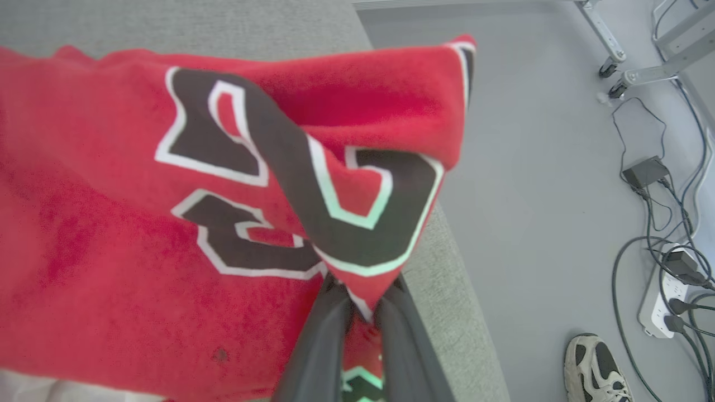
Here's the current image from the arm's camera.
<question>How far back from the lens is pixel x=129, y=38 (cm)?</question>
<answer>18.7 cm</answer>
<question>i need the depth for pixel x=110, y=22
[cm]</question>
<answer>18.9 cm</answer>
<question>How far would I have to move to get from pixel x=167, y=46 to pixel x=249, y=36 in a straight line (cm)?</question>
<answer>5.8 cm</answer>
